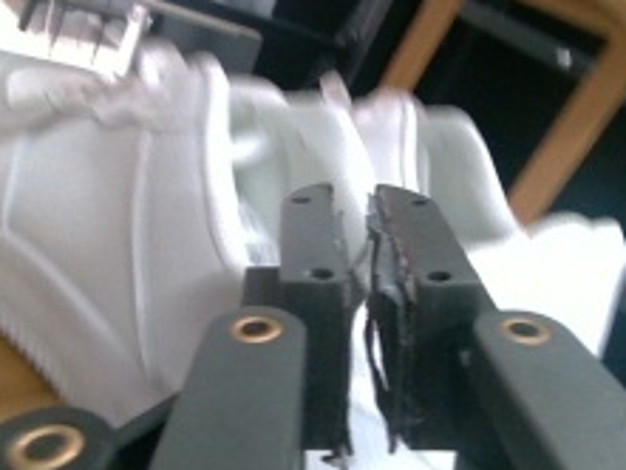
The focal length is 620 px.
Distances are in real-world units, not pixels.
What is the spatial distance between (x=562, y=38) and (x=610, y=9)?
1134 mm

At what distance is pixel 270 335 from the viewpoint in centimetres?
7.4

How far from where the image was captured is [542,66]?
131.6 cm

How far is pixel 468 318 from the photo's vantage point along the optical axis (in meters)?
0.082

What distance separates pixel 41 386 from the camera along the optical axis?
190mm

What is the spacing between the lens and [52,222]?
0.187 metres

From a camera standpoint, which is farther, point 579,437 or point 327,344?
point 327,344

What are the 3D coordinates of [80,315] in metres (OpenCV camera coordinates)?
(-0.066, 0.023, 0.175)

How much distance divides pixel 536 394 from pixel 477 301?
0.071 ft

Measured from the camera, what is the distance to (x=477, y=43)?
1426mm

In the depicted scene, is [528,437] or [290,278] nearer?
[528,437]

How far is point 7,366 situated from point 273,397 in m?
0.162

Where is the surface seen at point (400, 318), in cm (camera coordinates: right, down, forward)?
(1.2, 1.2, 8.6)

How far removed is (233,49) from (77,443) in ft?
5.242

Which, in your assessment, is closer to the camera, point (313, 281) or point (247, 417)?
point (247, 417)

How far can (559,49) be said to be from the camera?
1270 mm

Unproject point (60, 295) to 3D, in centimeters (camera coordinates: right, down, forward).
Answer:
(-7.4, 1.8, 18.0)

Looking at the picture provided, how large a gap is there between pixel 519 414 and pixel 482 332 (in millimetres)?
14

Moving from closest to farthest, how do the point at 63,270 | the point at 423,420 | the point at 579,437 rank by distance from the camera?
1. the point at 579,437
2. the point at 423,420
3. the point at 63,270

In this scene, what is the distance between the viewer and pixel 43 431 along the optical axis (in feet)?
0.198

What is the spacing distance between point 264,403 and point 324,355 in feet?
0.086

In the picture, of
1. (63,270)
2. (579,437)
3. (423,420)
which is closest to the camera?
(579,437)

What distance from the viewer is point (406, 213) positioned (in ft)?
0.340
